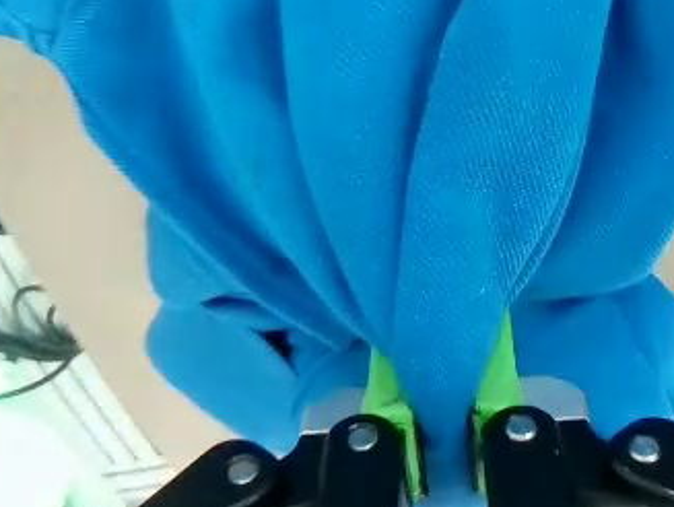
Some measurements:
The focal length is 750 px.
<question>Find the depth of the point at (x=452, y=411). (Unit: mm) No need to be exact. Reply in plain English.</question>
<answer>The estimated depth of the point at (x=452, y=411) from the camera is 116 mm.</answer>
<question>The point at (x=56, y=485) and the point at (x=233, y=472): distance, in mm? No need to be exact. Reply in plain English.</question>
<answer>The distance separating the point at (x=56, y=485) and the point at (x=233, y=472) is roughly 732 mm.</answer>
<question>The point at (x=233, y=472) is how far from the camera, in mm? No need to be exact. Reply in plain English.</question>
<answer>The point at (x=233, y=472) sits 103 mm from the camera.</answer>
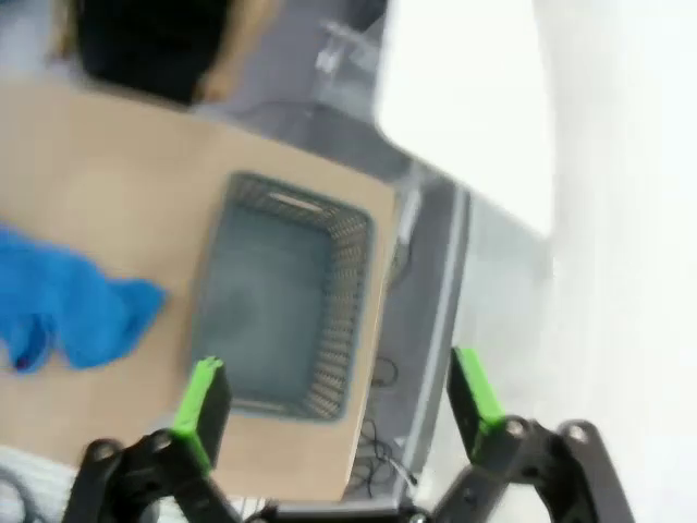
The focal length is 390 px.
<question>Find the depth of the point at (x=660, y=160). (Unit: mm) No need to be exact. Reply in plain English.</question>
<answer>The estimated depth of the point at (x=660, y=160) from the camera is 1115 mm.</answer>
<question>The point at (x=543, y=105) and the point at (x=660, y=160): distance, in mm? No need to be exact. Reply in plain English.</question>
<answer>The distance separating the point at (x=543, y=105) and the point at (x=660, y=160) is roughly 567 mm.</answer>
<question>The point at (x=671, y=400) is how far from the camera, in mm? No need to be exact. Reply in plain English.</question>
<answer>The point at (x=671, y=400) sits 923 mm from the camera.</answer>
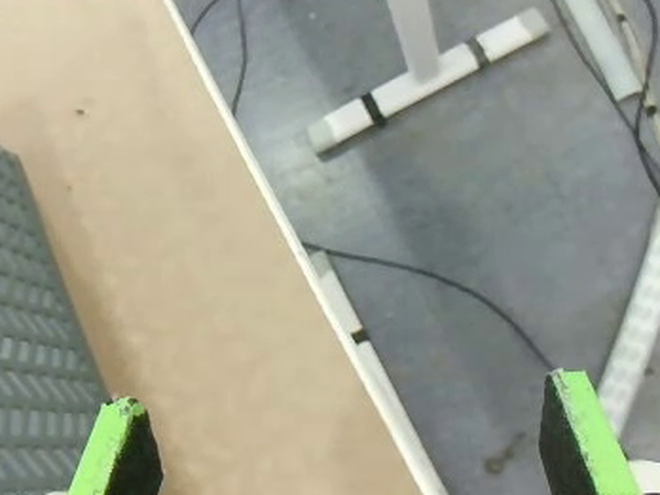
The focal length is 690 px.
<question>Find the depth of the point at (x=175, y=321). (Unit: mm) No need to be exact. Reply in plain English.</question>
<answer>The estimated depth of the point at (x=175, y=321) from the camera is 320 mm.</answer>
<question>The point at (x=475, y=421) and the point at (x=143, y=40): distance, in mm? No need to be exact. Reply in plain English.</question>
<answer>The distance separating the point at (x=475, y=421) and the point at (x=143, y=40) is roughly 939 mm.</answer>
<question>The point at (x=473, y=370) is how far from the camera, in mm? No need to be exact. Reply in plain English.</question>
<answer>The point at (x=473, y=370) sits 1150 mm from the camera.</answer>
